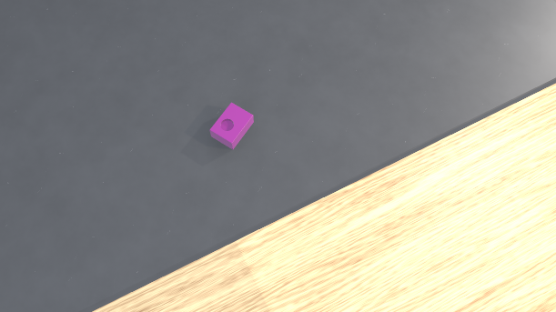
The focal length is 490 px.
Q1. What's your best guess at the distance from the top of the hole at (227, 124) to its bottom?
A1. About 0.006 metres

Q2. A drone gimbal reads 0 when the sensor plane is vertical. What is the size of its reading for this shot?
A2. About 67 degrees

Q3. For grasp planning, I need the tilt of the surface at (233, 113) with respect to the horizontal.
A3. About 0 degrees

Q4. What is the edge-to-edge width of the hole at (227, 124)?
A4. About 0.022 metres

